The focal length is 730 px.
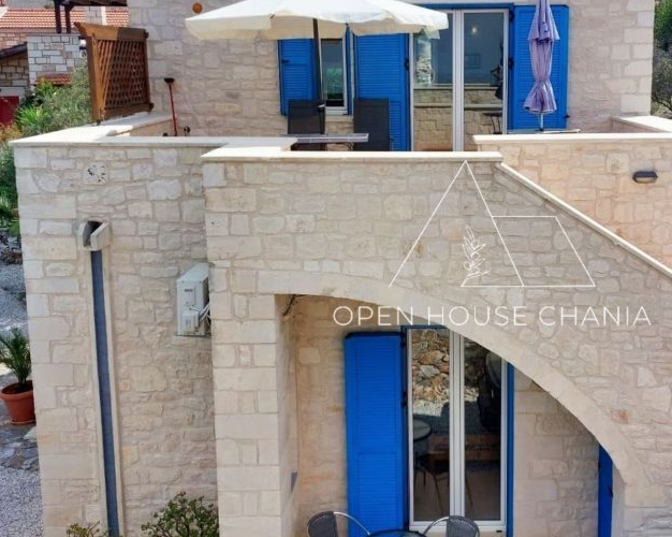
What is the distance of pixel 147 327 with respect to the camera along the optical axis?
867 cm

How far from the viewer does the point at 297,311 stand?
879 cm

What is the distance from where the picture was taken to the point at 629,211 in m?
7.83

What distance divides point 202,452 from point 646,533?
4.99 meters

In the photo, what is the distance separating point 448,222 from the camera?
683 centimetres

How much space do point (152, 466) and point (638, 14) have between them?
8.77 m

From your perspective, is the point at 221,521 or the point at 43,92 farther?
the point at 43,92

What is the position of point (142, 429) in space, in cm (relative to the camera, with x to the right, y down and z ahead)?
(-223, 184, 896)

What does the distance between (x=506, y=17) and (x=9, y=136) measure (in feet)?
69.3

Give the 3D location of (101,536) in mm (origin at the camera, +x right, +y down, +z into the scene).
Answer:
(-2655, 3047, 8994)

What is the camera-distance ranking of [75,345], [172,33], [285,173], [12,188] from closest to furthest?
[285,173] < [75,345] < [172,33] < [12,188]

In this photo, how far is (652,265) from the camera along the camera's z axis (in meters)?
6.66

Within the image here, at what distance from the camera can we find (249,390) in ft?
25.0

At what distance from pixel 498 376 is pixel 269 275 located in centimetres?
363

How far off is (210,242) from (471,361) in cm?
397

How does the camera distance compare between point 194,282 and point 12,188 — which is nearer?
point 194,282

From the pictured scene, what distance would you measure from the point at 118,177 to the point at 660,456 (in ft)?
21.0

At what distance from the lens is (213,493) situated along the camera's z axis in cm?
904

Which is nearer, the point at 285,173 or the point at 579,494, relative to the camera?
the point at 285,173

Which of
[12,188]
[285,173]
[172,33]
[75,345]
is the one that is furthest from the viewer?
[12,188]

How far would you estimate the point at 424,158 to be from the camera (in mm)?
6723

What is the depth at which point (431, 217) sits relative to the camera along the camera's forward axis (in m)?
6.86

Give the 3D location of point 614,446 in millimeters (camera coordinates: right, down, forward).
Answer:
(2791, 1777, 7190)
